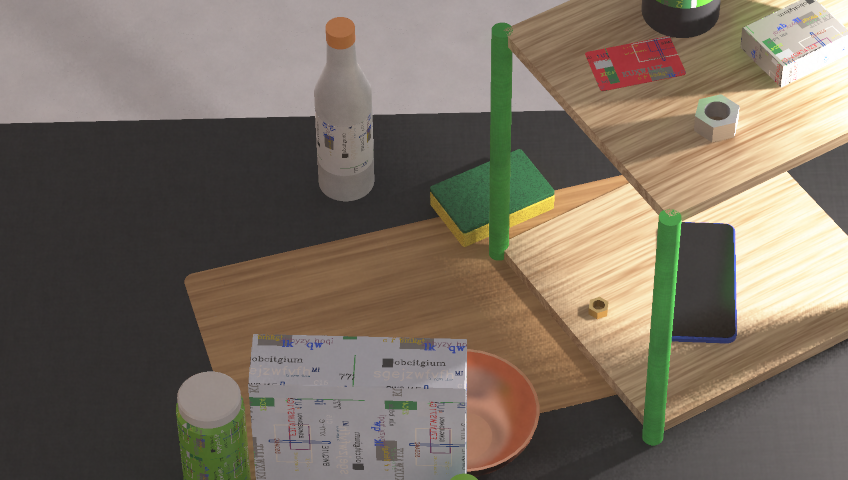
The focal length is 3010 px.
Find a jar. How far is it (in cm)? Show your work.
Location: (212, 428)
Opposite edges: (178, 430), (245, 424)
Size in the image = sqrt((245 - 178)**2 + (430 - 424)**2) = 67 px
Actual size ~ 6.4 cm
Distance = focal length * actual size / size in the image = 3010 * 6.4 / 67 = 287.5 cm
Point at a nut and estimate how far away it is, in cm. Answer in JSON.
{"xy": [598, 303], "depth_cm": 309.8}
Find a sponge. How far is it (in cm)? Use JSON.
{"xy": [472, 198], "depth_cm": 318.3}
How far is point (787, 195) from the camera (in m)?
3.201
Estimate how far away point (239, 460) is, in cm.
290.3
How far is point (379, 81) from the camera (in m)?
4.351
